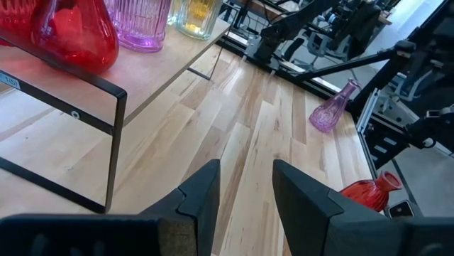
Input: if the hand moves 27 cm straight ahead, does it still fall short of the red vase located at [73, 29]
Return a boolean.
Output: false
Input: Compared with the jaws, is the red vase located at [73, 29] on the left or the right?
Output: left
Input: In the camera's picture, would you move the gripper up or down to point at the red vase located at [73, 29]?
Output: up
